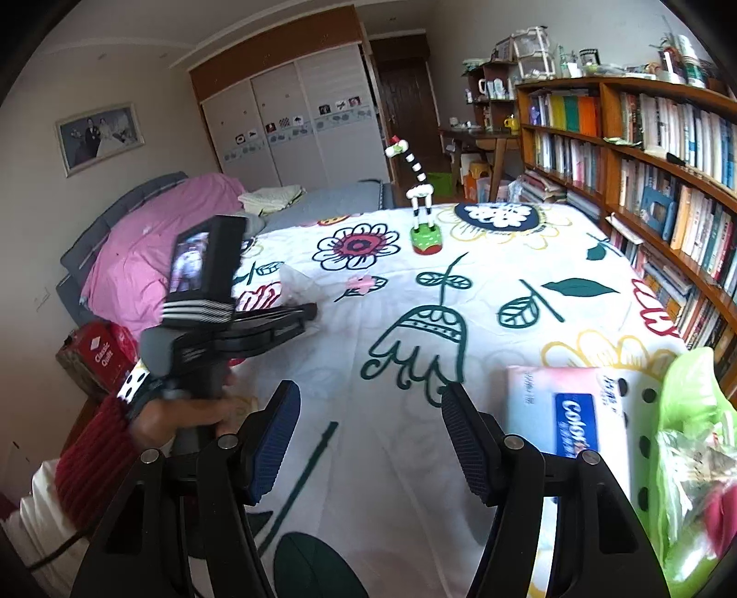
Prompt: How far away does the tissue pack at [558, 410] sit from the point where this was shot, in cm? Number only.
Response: 13.8

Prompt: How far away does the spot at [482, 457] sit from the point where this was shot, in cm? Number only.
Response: 7.1

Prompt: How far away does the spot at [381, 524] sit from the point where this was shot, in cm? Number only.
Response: 15.5

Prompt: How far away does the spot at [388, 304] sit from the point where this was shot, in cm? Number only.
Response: 32.6

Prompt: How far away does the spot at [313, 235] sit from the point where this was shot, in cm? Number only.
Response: 53.0

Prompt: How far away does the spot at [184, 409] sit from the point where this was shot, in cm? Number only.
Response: 15.2

